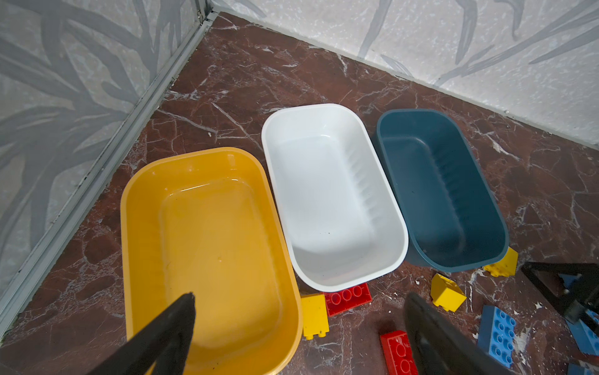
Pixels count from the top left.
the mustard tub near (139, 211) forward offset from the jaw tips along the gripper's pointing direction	160 mm
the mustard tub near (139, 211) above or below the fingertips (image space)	Above
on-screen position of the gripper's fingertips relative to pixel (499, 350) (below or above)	Above
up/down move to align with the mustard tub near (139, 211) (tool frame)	Down by 54 mm
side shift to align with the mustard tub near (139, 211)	Left by 194 mm
